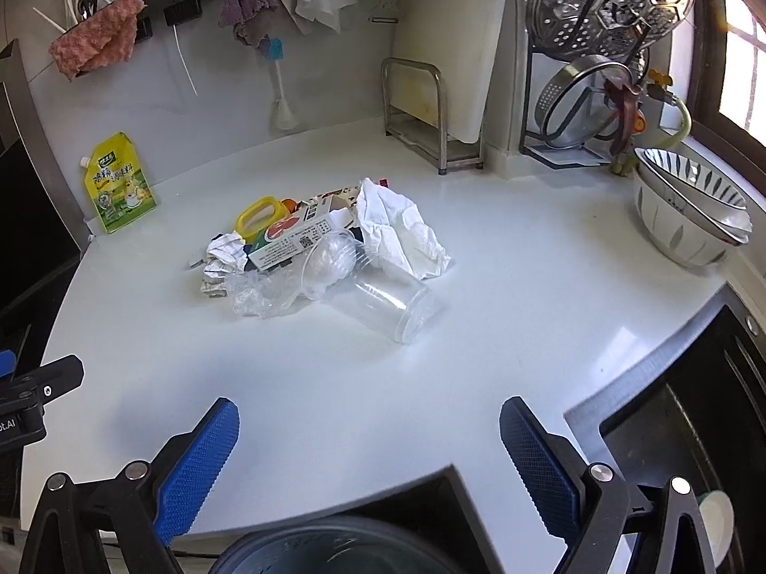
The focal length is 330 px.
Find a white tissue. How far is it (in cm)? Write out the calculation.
Position in the image: (395, 230)
Endpoints: (357, 209), (450, 257)
Size in pixels = √((450 − 357)² + (257 − 209)²) = 105 px
Actual size ≈ 10.0 cm
Distance = focal length × actual size ÷ size in pixels = 330 × 10.0 ÷ 105 = 31.4 cm
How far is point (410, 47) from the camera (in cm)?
38.8
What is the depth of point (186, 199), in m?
0.50
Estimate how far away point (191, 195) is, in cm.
51.4
